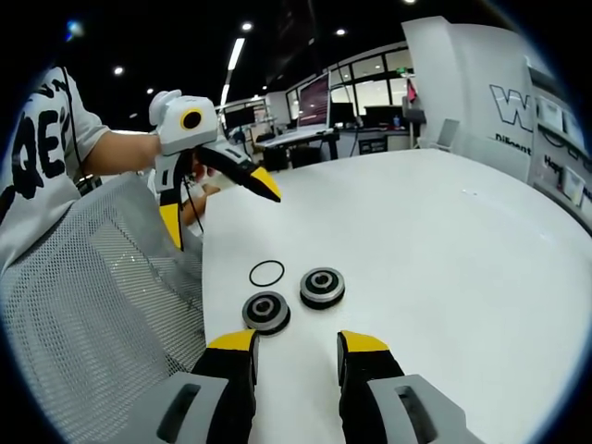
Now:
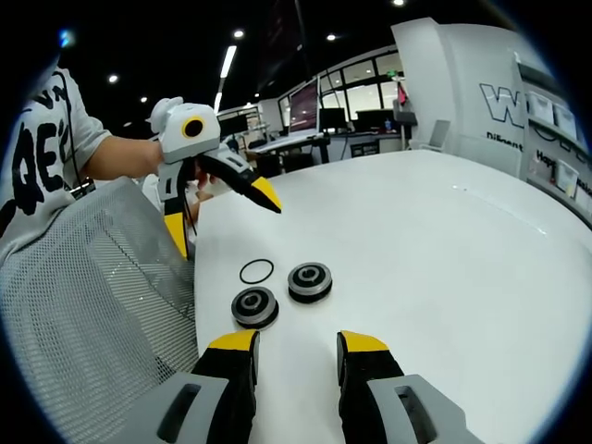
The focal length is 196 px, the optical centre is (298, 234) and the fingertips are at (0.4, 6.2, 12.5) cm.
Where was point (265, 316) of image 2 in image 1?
[277, 323]
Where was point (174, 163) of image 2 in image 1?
[171, 155]
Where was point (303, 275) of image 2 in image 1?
[316, 281]
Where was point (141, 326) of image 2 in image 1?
[149, 320]
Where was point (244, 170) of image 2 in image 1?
[243, 161]
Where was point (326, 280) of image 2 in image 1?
[339, 287]
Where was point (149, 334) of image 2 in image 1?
[157, 329]
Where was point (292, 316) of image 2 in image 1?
[304, 322]
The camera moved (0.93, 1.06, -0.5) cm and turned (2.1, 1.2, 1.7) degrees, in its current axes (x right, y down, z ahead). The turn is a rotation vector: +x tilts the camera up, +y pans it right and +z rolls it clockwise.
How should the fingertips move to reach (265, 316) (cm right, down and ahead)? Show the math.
Match in image 1: (277, 323)
Lens distortion: small
Corrected for the turn = (277, 323) rotated by (-2.1, -1.2, -1.7) degrees = (275, 333)
Parallax in y = 333 - 316 = 17 px
Pixels from centre = 333 - 234 = 99 px
Depth = (focal length * move down - pixels from centre * move ahead) / parallax = (196 * 1.06 - 99 * (-0.5)) / 17 = (207.76 - (-49.5)) / 17 = 257.26 / 17 = 15.1 cm
Right of the camera ≈ -2.8 cm
Down from the camera ≈ 6.8 cm
Offset = (right, down, depth) - fingertips = (-2.8, 6.8, 15.1) - (0.4, 6.2, 12.5) = (-3.2, 0.6, 2.6) cm
Between the fingers? no
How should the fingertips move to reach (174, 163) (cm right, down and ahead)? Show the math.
Match in image 1: (171, 155)
Lens distortion: too large to triangulate
Estimated depth ≈ 19.5 cm
Right of the camera ≈ -15.4 cm
Down from the camera ≈ -8.8 cm
Offset = (right, down, depth) - fingertips = (-15.4, -8.8, 19.5) - (0.4, 6.2, 12.5) = (-15.8, -15.0, 7.0) cm
Between the fingers? no
